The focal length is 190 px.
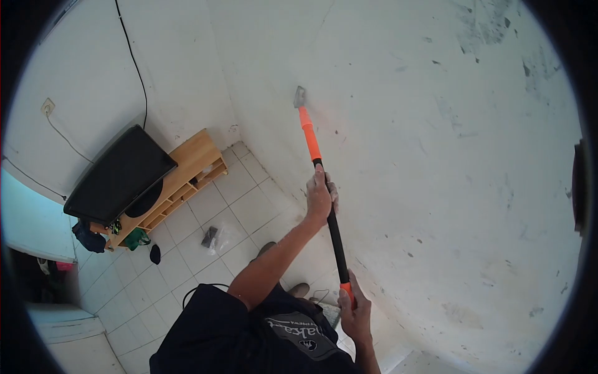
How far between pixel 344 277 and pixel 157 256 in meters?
1.658

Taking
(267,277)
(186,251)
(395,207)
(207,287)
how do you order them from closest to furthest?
1. (207,287)
2. (267,277)
3. (395,207)
4. (186,251)

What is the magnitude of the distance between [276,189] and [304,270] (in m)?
0.685

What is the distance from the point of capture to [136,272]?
3.960 feet

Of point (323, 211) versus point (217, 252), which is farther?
point (217, 252)

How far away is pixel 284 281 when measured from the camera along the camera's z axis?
1377mm

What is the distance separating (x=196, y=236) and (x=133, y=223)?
1.825ft

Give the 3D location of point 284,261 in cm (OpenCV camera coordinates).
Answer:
(-2.3, 15.7, 39.0)

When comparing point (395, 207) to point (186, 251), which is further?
point (186, 251)

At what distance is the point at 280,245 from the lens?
39.1cm

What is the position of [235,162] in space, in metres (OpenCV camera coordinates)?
(-0.525, -0.216, 1.610)

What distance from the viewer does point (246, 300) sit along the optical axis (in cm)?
34.9

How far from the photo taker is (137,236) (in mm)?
1155

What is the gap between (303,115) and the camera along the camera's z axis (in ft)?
1.642

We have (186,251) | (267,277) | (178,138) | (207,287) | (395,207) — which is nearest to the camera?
(207,287)

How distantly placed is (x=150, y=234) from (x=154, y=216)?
1.181 feet

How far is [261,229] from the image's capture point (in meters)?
1.461

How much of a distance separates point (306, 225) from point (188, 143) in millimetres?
1197

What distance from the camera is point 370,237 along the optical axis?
0.736 metres

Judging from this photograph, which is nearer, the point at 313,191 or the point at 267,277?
the point at 267,277

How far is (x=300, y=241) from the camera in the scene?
400 mm

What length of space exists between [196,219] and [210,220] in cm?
12.9

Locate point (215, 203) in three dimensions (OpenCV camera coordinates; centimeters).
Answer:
(-66.1, 12.7, 149.3)
